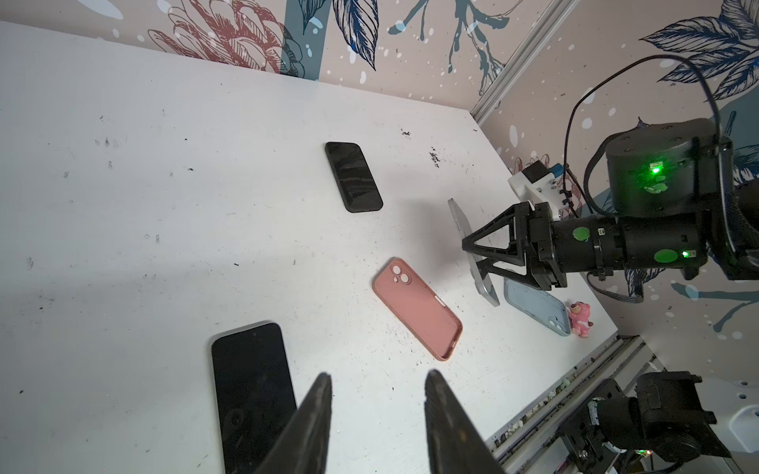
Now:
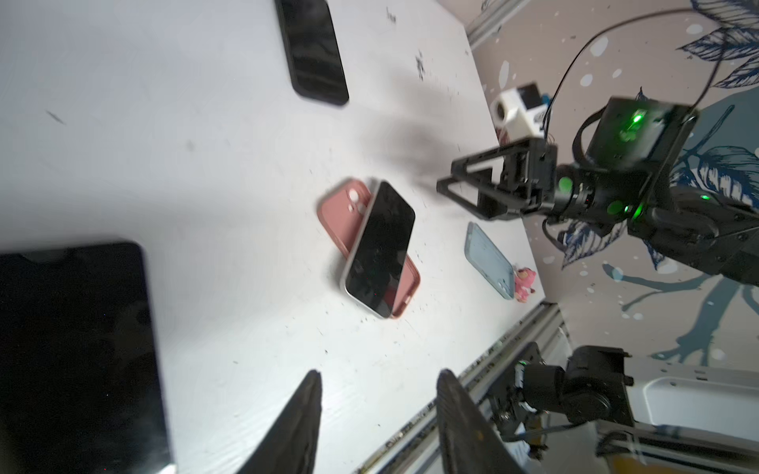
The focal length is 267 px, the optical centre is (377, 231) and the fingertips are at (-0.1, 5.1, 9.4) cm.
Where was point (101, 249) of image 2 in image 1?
[259, 328]
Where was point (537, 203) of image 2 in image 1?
[535, 255]
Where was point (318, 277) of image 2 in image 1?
[379, 332]
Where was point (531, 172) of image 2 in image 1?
[519, 231]
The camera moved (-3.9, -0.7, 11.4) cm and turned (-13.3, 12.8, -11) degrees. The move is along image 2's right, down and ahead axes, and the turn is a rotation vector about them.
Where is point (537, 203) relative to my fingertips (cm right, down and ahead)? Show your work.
Match in image 1: (535, 255)
Lens distortion: small
Corrected for the turn = (535, 255) rotated by (13.3, -12.8, 11) degrees = (461, 215)
Shift in x = 461 − 537 = -76 px
Pixels from centre = 461 − 377 = 84 px
Depth = (focal length × move right − pixels from centre × move ahead) ÷ shift = (267 × (-3.9) − 84 × 11.4) ÷ (-76) = (-1041.3 − 957.6) ÷ (-76) = -1998.9 ÷ (-76) = 26.3 cm
Right of the camera ≈ 15.8 cm
Down from the camera ≈ -2.6 cm
Offset = (right, down, depth) − fingertips = (15.8, -2.6, 26.3) − (-0.1, 5.1, 9.4) = (15.9, -7.7, 16.9) cm
Between the fingers? no
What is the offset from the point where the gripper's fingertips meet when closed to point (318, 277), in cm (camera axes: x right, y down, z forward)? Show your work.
Match in image 1: (379, 332)
Lens distortion: small, but non-square pixels can throw off triangulation
Depth by eye ≈ 26.0 cm
Right of the camera ≈ -5.8 cm
Down from the camera ≈ 4.2 cm
Offset = (right, down, depth) − fingertips = (-5.8, 4.2, 26.0) − (-0.1, 5.1, 9.4) = (-5.7, -0.9, 16.6) cm
Between the fingers? no
